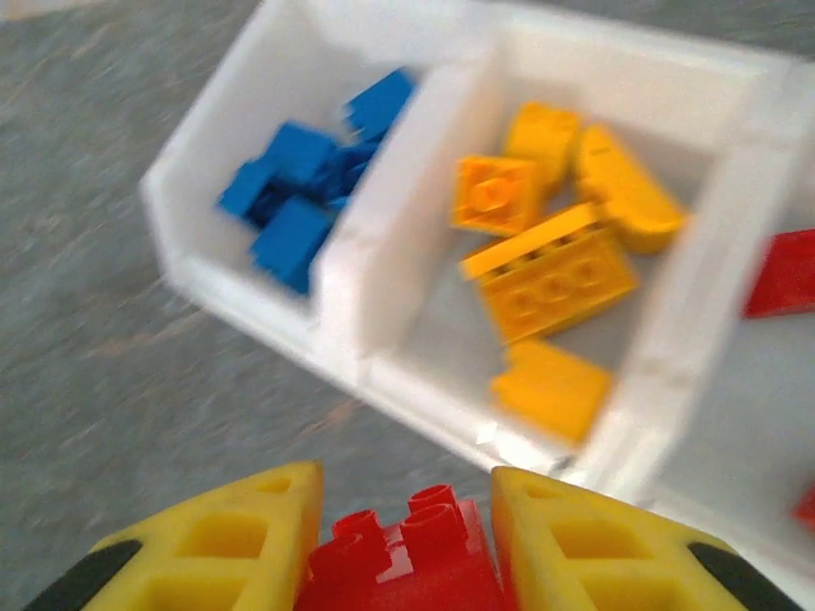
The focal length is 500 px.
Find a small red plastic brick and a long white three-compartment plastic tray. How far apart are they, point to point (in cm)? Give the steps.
Small red plastic brick: pixel (785, 285), depth ≈ 20.9 cm
Long white three-compartment plastic tray: pixel (697, 435), depth ≈ 21.3 cm
Difference across the image ≈ 7.4 cm
Depth difference = 21.3 - 20.9 = 0.4 cm
Total distance = √(difference across the image² + depth difference²) = √(7.4² + 0.4²) = 7.4 cm
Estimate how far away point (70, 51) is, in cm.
42.4
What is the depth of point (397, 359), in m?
0.218
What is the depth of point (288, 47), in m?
0.270
